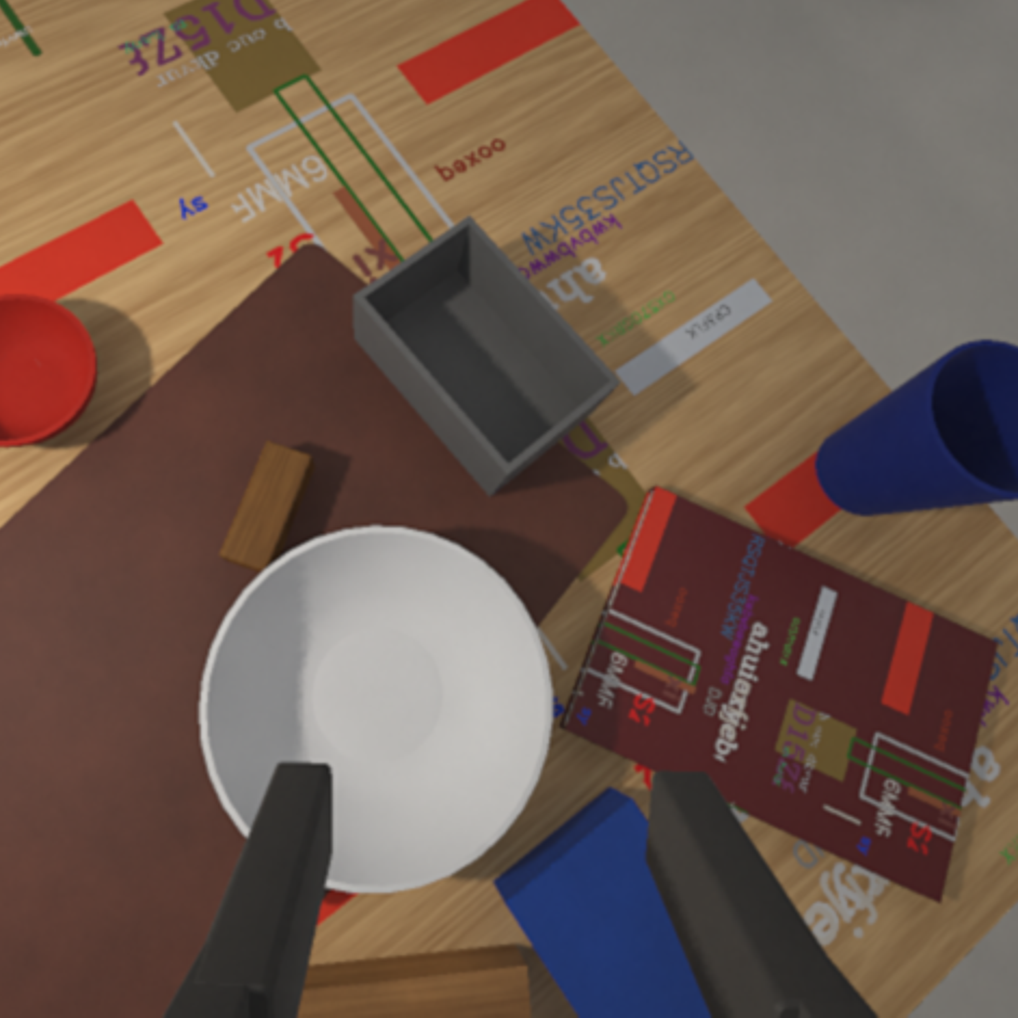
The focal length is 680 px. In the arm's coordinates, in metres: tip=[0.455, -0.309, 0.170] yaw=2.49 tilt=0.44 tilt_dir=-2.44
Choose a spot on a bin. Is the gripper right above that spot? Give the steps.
Bin: at (480, 353)
Spot straight below the gripper: (402, 704)
Gap right in the picture ~ 0.044 m
Gap up in the picture ~ 0.208 m
Picture right, in the arm's axes = (cos(yaw), sin(yaw)) = (cos(2.49), sin(2.49)) = (-0.795, 0.606)
Picture up, in the arm's axes = (-sin(yaw), cos(yaw)) = (-0.606, -0.795)
Move = gap right * picture right + gap up * picture up = 0.044 * (-0.795, 0.606) + 0.208 * (-0.606, -0.795) = (-0.161, -0.139) m
Goal = tip + move = (0.455, -0.309) + (-0.161, -0.139) = (0.294, -0.448) m
Distance to move = sqrt((-0.161)**2 + (-0.139)**2) = 0.213 m
Lined up (within 0.02 m)? 0.213 >= 0.02, so no
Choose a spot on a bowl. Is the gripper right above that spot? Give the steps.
Bowl: at (383, 701)
Spot straight below the gripper: (402, 704)
Gap right in the picture ~ -0.010 m
Gap up in the picture ~ 0.001 m
Picture right, in the arm's axes = (cos(yaw), sin(yaw)) = (cos(2.49), sin(2.49)) = (-0.795, 0.606)
Picture up, in the arm's axes = (-sin(yaw), cos(yaw)) = (-0.606, -0.795)
Move = gap right * picture right + gap up * picture up = -0.010 * (-0.795, 0.606) + 0.001 * (-0.606, -0.795) = (0.007, -0.007) m
Goal = tip + move = (0.455, -0.309) + (0.007, -0.007) = (0.462, -0.316) m
Distance to move = sqrt(0.007**2 + (-0.007)**2) = 0.010 m
Lined up (within 0.02 m)? 0.010 < 0.02, so yes
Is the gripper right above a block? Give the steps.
Block: at (269, 509)
Spot straight below the gripper: (402, 704)
Gap right in the picture ~ -0.075 m
Gap up in the picture ~ 0.101 m
Picture right, in the arm's axes = (cos(yaw), sin(yaw)) = (cos(2.49), sin(2.49)) = (-0.795, 0.606)
Picture up, in the arm's axes = (-sin(yaw), cos(yaw)) = (-0.606, -0.795)
Move = gap right * picture right + gap up * picture up = -0.075 * (-0.795, 0.606) + 0.101 * (-0.606, -0.795) = (-0.002, -0.126) m
Goal = tip + move = (0.455, -0.309) + (-0.002, -0.126) = (0.453, -0.435) m
Distance to move = sqrt((-0.002)**2 + (-0.126)**2) = 0.126 m
Lined up (within 0.02 m)? 0.126 >= 0.02, so no
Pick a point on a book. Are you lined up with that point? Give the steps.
Book: at (787, 690)
Spot straight below the gripper: (402, 704)
Gap right in the picture ~ 0.216 m
Gap up in the picture ~ 0.011 m
Picture right, in the arm's axes = (cos(yaw), sin(yaw)) = (cos(2.49), sin(2.49)) = (-0.795, 0.606)
Picture up, in the arm's axes = (-sin(yaw), cos(yaw)) = (-0.606, -0.795)
Move = gap right * picture right + gap up * picture up = 0.216 * (-0.795, 0.606) + 0.011 * (-0.606, -0.795) = (-0.178, 0.122) m
Goal = tip + move = (0.455, -0.309) + (-0.178, 0.122) = (0.277, -0.187) m
Distance to move = sqrt((-0.178)**2 + 0.122**2) = 0.216 m
Lined up (within 0.02 m)? 0.216 >= 0.02, so no
